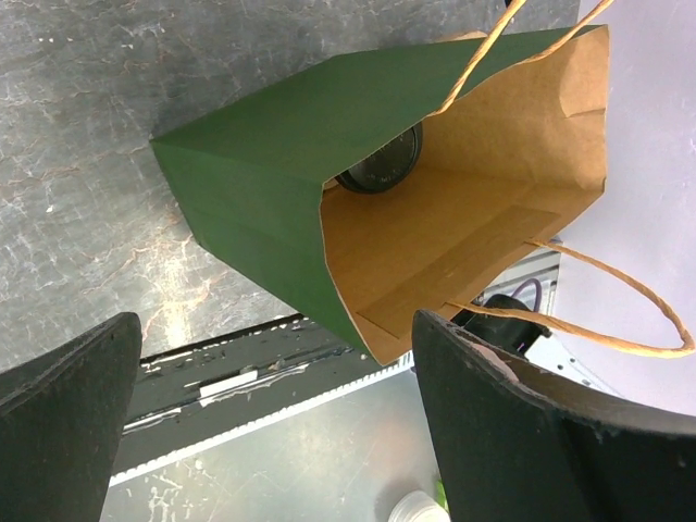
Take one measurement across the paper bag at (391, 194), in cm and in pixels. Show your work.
Actual span ≈ 26.7 cm
Opposite edges: (235, 267), (606, 95)
Span in the image = √((606 - 235)² + (267 - 95)²) = 409 px
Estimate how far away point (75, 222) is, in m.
0.41
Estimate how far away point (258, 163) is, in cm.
24.5
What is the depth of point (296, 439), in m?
0.61
